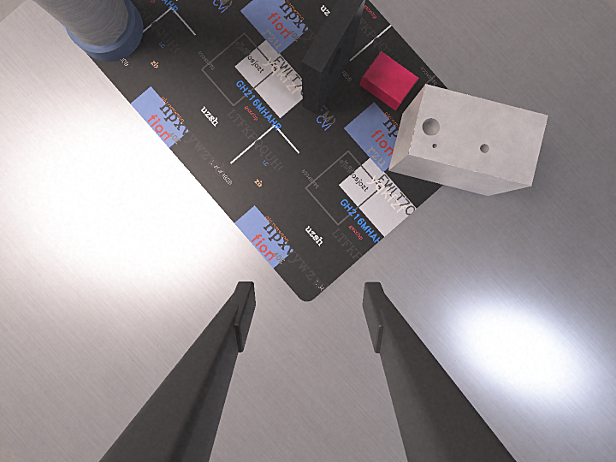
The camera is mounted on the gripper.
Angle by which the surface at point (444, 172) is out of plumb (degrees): 0°
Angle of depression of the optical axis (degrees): 89°
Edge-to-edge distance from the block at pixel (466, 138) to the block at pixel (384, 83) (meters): 0.010 m
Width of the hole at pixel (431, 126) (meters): 0.019 m
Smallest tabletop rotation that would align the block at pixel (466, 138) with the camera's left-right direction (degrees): 14°
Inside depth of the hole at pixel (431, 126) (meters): 0.013 m
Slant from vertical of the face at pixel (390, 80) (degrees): 90°
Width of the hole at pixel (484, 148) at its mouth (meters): 0.010 m
